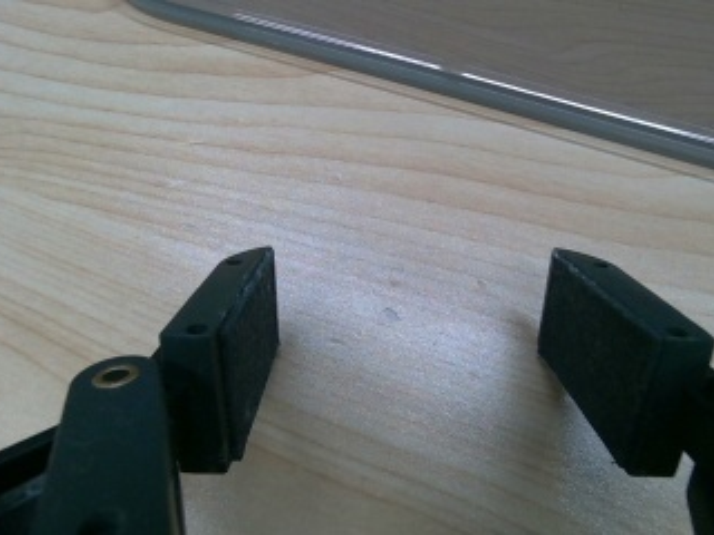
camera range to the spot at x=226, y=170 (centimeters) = 13
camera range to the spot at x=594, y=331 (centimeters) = 7
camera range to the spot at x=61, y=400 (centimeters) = 10
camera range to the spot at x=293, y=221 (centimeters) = 12
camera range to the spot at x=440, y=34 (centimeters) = 15
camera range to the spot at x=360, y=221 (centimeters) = 12
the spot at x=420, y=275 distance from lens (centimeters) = 11
